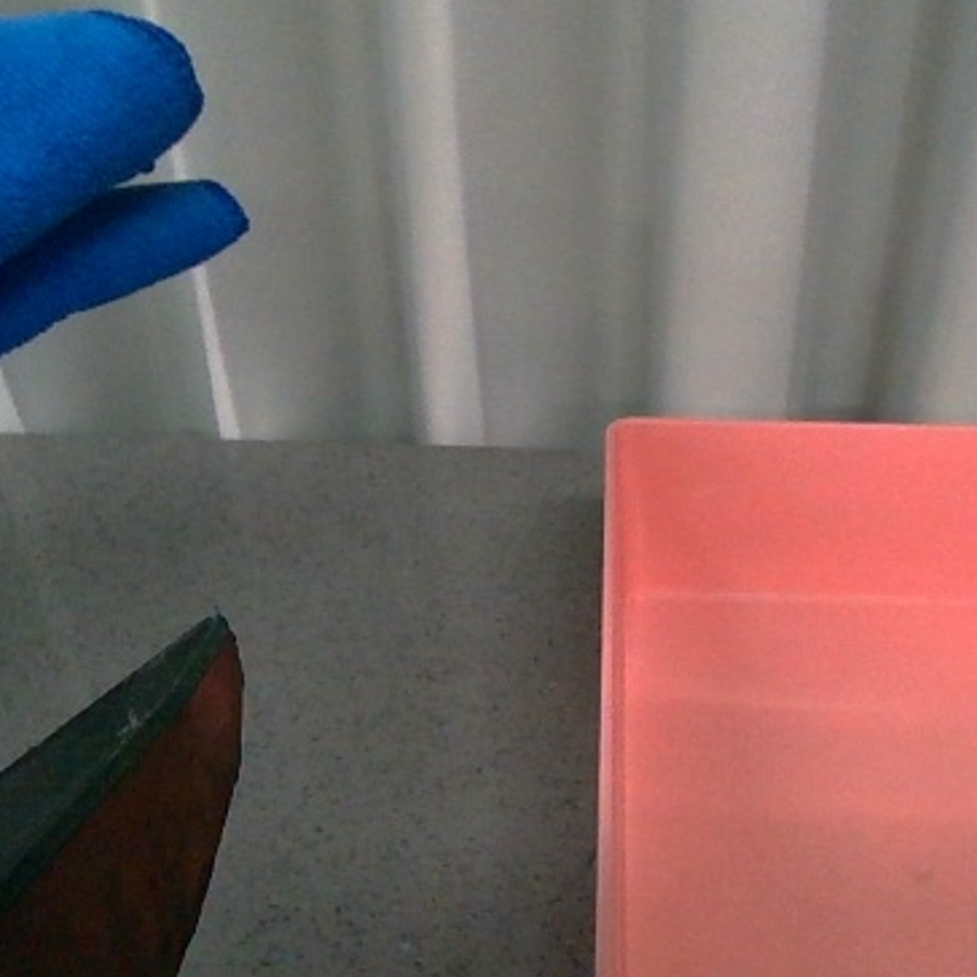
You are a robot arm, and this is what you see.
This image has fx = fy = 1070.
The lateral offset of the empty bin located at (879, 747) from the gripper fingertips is 124 mm to the right.
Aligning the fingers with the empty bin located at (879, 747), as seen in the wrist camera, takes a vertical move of 299 mm down.
